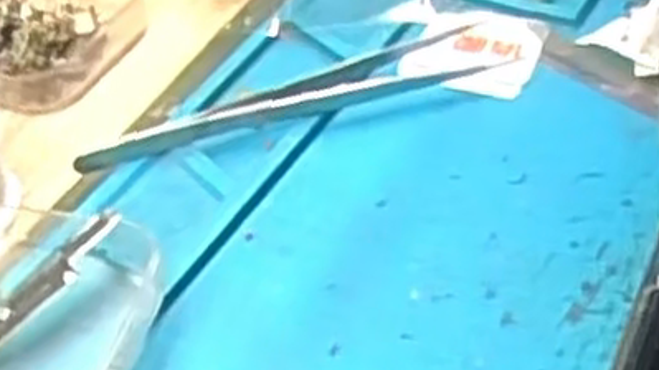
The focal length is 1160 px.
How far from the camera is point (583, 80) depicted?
1.113ft

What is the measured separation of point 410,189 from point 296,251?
3.6 centimetres

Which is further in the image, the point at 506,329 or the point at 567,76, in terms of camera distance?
the point at 567,76

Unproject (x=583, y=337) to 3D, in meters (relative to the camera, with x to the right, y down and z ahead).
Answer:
(0.059, 0.035, 0.274)

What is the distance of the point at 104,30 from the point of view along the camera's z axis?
375mm

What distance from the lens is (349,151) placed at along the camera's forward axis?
325 mm

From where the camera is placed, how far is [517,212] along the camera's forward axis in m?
0.304

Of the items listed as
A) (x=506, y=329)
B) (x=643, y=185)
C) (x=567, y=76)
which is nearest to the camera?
(x=506, y=329)

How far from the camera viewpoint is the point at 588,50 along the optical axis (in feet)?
1.119

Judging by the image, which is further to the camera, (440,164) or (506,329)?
(440,164)

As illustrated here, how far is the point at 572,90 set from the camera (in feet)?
1.105

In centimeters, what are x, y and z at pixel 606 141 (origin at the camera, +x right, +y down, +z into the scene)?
(7.6, -1.2, 31.9)

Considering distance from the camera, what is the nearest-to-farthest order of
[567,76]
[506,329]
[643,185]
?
1. [506,329]
2. [643,185]
3. [567,76]

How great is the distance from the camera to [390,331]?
279 millimetres

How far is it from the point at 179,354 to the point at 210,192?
0.172 feet

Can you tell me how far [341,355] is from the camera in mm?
276

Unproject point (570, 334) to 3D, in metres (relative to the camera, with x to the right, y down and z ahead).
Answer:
(0.056, 0.035, 0.274)

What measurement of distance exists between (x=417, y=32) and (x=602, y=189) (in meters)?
0.078

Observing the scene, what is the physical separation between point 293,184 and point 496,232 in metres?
0.057

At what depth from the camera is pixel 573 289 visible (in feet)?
0.932

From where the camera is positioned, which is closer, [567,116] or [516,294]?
[516,294]

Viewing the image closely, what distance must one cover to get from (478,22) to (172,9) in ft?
0.362

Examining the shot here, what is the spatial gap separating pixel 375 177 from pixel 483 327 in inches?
2.28
